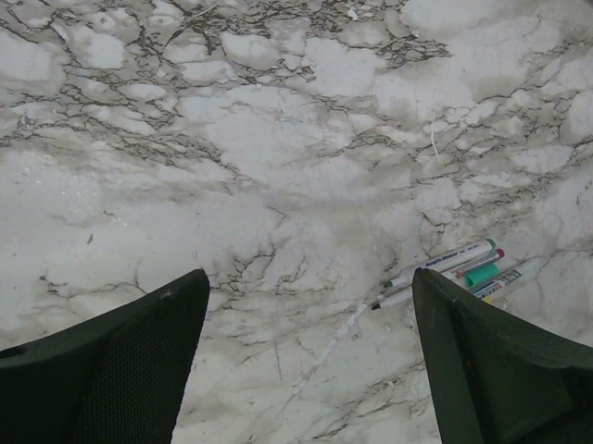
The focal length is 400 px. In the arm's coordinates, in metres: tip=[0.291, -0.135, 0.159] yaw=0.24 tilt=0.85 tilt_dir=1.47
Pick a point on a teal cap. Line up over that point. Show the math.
Teal cap: at (477, 277)
Going straight down, the gripper lands at: (244, 235)
Gap right in the image ≈ 0.200 m
Gap up in the image ≈ -0.044 m
Image right, in the arm's axes = (cos(yaw), sin(yaw)) = (cos(0.24), sin(0.24)) = (0.971, 0.238)
Image up, in the arm's axes = (-sin(yaw), cos(yaw)) = (-0.238, 0.971)
Move = gap right × image right + gap up × image up = 0.200 × (0.971, 0.238) + (-0.044) × (-0.238, 0.971) = (0.205, 0.005) m
Target = tip + move = (0.291, -0.135) + (0.205, 0.005) = (0.496, -0.130) m
Distance to move = √(0.205² + 0.005²) = 0.205 m
Lined up before the move (within 0.02 m)? 0.205 ≥ 0.02, so no
